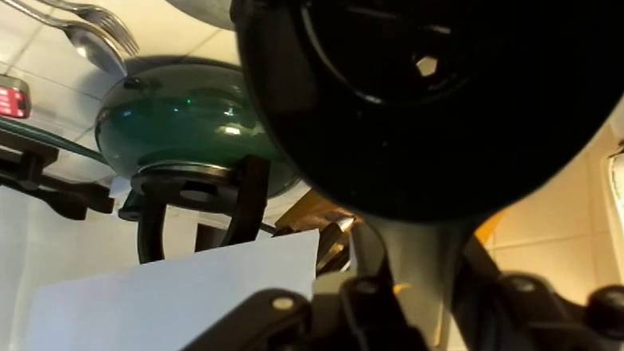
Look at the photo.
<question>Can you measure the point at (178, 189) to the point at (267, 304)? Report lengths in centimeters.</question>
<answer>50.4</answer>
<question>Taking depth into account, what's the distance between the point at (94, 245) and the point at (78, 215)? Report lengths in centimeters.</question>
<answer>6.3</answer>
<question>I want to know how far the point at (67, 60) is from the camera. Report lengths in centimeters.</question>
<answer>55.5</answer>
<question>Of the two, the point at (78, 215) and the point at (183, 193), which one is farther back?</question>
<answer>point at (78, 215)</answer>
